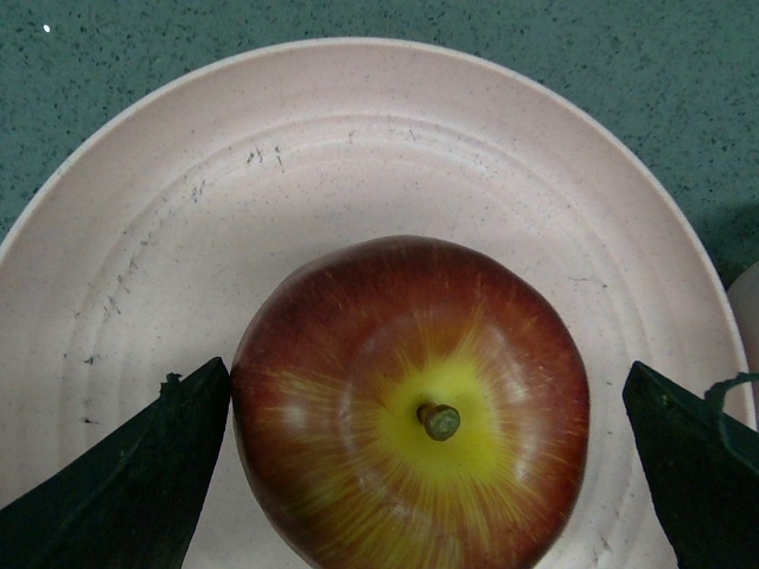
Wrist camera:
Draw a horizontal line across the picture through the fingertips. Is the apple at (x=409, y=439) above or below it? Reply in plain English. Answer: The apple at (x=409, y=439) appears below the fingertips in the picture.
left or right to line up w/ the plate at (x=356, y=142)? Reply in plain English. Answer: From what I can see, left.
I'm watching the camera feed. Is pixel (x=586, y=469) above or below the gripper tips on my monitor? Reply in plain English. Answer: Pixel (x=586, y=469) appears below the gripper tips in the picture.
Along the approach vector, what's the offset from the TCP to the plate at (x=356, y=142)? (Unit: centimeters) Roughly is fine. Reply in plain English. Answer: About 9 cm.
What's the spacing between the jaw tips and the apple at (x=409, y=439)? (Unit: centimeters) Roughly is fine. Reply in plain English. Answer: Close to 2 cm.
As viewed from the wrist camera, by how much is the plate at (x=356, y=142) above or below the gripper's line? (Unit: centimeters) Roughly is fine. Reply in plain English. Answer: Jog 3 cm up.
